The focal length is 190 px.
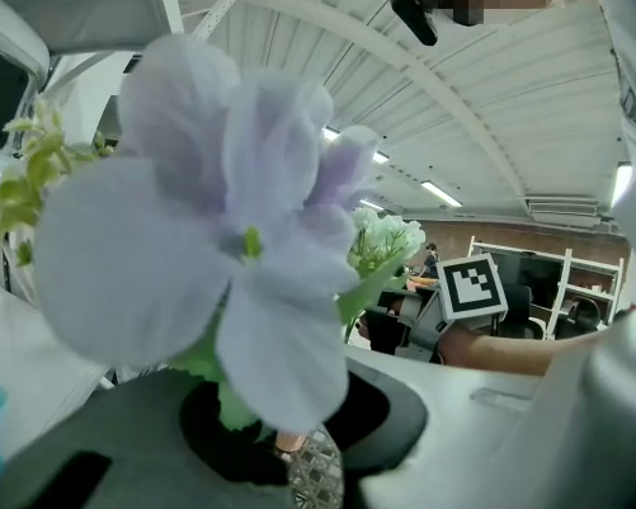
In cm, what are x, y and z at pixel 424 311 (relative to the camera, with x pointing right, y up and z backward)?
(11.2, -5.9, -18.9)

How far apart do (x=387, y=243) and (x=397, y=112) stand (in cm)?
261.9

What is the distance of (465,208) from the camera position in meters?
3.98

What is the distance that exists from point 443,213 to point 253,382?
212.55 inches

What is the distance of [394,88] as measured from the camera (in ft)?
5.39

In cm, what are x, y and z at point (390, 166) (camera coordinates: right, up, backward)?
(142.4, 166.7, -346.6)

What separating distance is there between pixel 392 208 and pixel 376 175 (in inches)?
54.16

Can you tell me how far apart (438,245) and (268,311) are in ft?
17.04

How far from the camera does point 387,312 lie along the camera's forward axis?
221 millimetres

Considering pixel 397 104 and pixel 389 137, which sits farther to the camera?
pixel 389 137

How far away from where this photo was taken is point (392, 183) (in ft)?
13.04

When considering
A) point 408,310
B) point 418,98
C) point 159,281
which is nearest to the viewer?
point 159,281

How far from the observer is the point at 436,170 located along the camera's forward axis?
3.06m

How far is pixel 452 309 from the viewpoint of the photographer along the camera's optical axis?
168mm

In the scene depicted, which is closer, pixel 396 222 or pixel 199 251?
pixel 199 251

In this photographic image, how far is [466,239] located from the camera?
394.5 centimetres

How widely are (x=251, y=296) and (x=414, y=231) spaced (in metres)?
0.27

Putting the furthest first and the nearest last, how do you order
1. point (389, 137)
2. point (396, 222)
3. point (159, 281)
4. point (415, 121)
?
point (389, 137)
point (415, 121)
point (396, 222)
point (159, 281)

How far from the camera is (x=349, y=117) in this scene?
2.36m

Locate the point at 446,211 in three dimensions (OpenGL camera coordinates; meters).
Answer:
(3.174, 1.031, -4.337)

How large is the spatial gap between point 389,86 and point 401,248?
2354 mm

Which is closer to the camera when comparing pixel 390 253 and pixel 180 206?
pixel 180 206

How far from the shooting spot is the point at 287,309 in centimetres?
6.5
